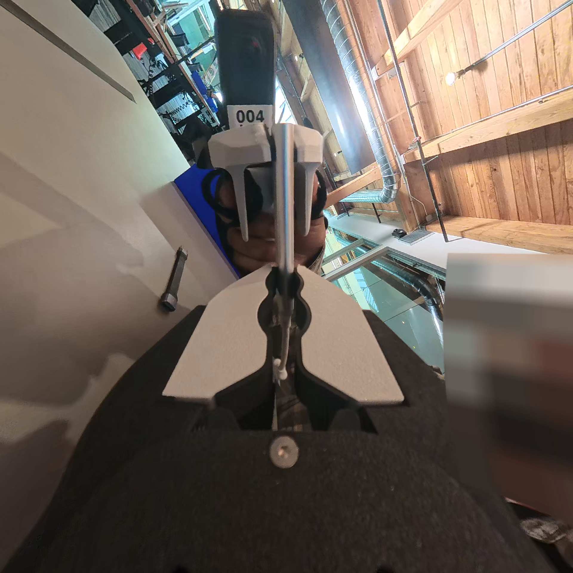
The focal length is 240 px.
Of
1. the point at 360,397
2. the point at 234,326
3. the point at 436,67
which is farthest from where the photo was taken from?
the point at 436,67

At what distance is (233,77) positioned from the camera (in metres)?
0.186

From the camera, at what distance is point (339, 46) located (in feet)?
10.131

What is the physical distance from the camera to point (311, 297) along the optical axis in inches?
3.97

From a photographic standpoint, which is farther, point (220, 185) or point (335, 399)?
point (220, 185)

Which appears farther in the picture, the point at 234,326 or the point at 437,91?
the point at 437,91

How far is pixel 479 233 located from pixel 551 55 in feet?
5.551

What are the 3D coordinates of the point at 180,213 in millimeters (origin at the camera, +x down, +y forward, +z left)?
(-132, 432, 191)

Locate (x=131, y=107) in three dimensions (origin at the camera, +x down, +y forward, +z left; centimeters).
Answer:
(-35.1, 47.0, 30.3)

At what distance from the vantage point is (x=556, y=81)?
195.8 centimetres

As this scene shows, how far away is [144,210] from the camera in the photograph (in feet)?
1.031

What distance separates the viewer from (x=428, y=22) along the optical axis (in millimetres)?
2396

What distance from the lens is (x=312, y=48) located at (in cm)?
343.5

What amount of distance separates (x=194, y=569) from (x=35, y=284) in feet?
0.594

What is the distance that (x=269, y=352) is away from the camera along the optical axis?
0.075 metres

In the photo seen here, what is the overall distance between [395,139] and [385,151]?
608mm

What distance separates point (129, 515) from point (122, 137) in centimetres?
47.1
